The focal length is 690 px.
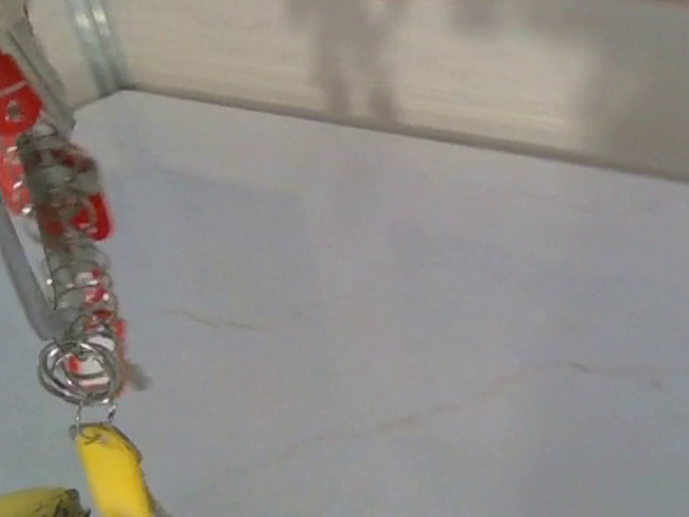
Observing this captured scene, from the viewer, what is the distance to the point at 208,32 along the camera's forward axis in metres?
0.783

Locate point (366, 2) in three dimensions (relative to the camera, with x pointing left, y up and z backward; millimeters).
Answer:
(-21, 236, -640)

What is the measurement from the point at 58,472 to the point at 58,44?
658 millimetres

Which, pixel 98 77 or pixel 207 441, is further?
pixel 98 77

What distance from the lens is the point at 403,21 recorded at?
627 mm

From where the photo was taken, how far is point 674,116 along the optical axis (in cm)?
51.9

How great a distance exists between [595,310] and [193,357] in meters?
0.239

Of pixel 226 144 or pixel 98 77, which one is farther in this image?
pixel 98 77

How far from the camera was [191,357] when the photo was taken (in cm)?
41.3

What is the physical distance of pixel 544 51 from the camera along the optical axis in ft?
1.834

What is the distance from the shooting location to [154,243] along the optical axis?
53.5 centimetres

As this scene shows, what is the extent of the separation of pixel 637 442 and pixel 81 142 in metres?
0.625

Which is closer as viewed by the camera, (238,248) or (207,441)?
(207,441)

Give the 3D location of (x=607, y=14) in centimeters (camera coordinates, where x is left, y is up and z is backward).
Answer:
(-20.3, 18.8, -51.4)

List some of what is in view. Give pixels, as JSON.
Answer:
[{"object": "ring", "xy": [55, 371]}]

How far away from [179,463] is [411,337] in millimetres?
143

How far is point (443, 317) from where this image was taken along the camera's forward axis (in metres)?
0.410

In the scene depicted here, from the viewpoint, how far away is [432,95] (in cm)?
64.6
